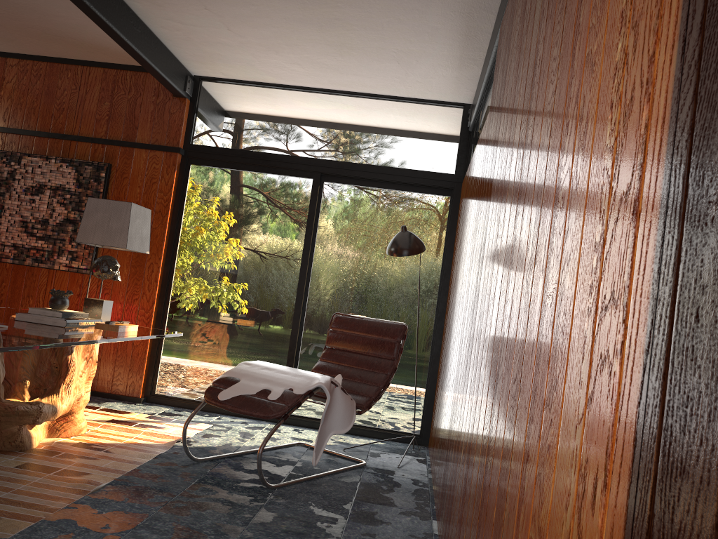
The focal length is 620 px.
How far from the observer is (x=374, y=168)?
4.73m

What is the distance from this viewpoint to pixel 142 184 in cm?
482

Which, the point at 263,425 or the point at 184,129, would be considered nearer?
the point at 263,425

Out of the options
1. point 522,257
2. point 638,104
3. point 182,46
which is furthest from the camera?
point 182,46

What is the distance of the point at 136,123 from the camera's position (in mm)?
4862

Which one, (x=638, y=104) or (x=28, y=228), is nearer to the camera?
(x=638, y=104)

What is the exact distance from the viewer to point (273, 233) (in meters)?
4.79

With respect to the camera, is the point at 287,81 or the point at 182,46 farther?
the point at 287,81

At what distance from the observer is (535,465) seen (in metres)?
1.04

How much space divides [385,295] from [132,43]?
2.44m

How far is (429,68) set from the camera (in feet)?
13.6

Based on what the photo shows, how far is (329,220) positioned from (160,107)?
1592 mm

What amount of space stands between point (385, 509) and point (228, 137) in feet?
10.2

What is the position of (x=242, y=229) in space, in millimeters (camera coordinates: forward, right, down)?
(4808, -903, -312)

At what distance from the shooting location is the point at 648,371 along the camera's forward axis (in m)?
0.61

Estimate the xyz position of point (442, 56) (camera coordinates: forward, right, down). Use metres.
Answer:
(3.92, 0.53, -1.34)

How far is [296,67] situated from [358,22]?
938 mm

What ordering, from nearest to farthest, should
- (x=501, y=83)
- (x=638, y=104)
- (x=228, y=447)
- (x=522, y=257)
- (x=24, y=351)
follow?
(x=638, y=104), (x=522, y=257), (x=501, y=83), (x=24, y=351), (x=228, y=447)

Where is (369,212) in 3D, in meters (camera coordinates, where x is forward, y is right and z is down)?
(4.78, 0.08, -0.44)

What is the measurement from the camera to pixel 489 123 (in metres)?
2.92

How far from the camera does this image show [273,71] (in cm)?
461

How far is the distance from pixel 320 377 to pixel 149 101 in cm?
285

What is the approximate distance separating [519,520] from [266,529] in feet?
5.50
